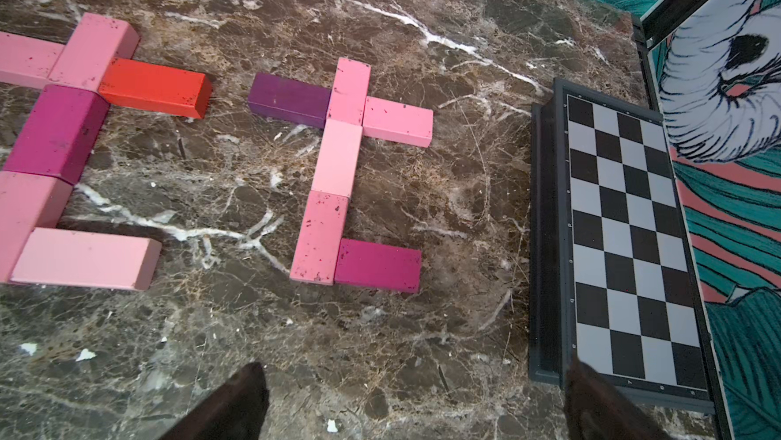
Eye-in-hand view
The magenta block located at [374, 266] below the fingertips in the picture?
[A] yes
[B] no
[B] no

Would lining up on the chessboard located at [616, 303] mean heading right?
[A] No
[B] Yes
[B] Yes

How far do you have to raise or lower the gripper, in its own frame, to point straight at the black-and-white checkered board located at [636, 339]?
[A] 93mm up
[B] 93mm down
[B] 93mm down

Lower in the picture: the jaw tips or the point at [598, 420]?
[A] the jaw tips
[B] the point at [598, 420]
[B] the point at [598, 420]

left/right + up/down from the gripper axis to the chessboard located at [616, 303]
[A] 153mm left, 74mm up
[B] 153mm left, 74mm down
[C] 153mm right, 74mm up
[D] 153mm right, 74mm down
[D] 153mm right, 74mm down

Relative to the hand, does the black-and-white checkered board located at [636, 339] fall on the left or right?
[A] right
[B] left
[A] right

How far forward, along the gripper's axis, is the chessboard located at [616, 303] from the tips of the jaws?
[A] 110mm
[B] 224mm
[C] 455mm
[A] 110mm

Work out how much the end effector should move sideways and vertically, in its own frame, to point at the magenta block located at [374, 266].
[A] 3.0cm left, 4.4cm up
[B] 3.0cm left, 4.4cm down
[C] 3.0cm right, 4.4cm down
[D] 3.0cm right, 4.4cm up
[B] 3.0cm left, 4.4cm down

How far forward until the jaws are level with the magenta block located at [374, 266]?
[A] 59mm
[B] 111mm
[B] 111mm

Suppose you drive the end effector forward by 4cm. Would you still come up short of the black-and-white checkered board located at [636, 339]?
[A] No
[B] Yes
[B] Yes

